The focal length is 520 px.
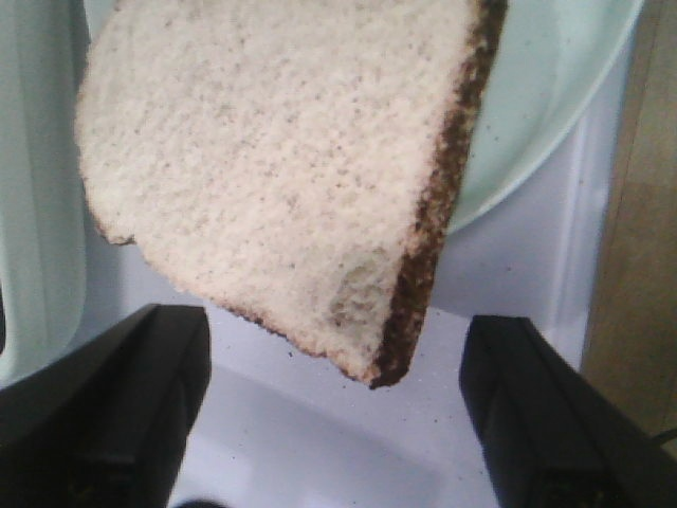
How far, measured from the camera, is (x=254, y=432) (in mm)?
228

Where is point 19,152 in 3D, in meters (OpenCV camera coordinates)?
(-0.116, -0.028, 0.190)

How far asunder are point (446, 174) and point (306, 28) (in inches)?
2.30

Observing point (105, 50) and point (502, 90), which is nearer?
point (502, 90)

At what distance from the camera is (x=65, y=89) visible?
0.204 metres

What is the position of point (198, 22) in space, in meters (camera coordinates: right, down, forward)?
(-0.044, -0.065, 0.163)

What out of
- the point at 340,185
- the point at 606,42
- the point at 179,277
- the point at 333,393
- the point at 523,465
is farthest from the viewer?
the point at 333,393

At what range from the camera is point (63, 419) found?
72 millimetres

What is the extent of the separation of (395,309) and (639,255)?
887 mm

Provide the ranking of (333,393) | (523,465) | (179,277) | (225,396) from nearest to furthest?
(523,465) < (179,277) < (333,393) < (225,396)

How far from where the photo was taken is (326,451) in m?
0.208

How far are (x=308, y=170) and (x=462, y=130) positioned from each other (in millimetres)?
44

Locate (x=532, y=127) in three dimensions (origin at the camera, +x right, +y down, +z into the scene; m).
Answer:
(0.050, -0.027, 0.135)

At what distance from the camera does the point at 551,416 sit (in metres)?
0.081

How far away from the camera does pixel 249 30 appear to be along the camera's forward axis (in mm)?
154

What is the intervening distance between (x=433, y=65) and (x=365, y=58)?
19mm

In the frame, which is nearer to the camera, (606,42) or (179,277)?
(606,42)

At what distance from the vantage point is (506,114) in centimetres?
14.2

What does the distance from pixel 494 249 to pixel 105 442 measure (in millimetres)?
117

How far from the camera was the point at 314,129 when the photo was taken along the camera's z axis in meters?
0.144

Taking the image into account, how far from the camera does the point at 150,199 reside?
0.176 metres

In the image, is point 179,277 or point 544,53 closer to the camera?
point 544,53

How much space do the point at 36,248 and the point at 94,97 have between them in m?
0.064
